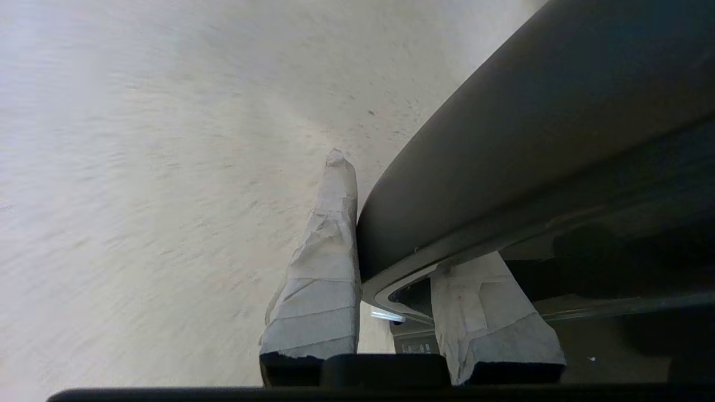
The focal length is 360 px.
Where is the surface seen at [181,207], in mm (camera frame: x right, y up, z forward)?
(-106, -3, 211)

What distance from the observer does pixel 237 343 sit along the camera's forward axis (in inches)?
7.51

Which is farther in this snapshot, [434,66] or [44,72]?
[434,66]

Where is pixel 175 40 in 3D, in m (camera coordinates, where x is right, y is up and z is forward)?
(-0.135, 0.119, 0.260)

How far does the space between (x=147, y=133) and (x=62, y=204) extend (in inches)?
2.41

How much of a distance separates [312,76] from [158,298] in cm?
19.1

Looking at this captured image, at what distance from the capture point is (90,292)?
18.0cm

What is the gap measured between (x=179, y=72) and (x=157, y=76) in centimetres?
1.5

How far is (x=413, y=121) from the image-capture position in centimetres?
29.4

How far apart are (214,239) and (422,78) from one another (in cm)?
22.2

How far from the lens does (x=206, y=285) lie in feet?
0.649

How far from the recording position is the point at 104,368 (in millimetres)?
169

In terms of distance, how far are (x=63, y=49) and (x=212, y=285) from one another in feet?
0.615

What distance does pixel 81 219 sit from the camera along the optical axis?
0.193 m

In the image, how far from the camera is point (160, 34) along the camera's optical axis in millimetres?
258

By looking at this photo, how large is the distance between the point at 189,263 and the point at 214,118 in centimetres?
10.1

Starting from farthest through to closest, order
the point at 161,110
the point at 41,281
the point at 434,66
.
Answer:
the point at 434,66 > the point at 161,110 > the point at 41,281

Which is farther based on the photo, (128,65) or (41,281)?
(128,65)

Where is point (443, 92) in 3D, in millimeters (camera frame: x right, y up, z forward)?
(75, 98, 318)

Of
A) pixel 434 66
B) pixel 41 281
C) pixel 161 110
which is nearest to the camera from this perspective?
pixel 41 281

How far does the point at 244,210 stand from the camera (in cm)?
22.2

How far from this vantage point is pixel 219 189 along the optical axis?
8.76 inches
